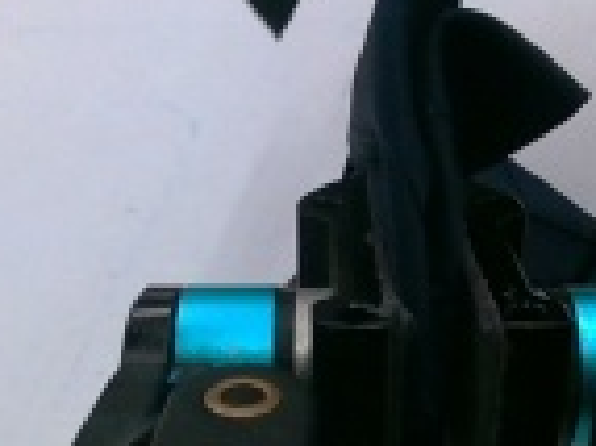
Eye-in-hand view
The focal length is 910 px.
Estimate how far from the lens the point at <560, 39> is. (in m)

about 0.427 m

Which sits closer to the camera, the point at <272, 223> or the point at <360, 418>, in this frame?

the point at <360, 418>

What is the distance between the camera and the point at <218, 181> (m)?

about 0.394 m

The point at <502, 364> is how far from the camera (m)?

about 0.081 m

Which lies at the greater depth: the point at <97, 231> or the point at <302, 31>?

the point at <302, 31>

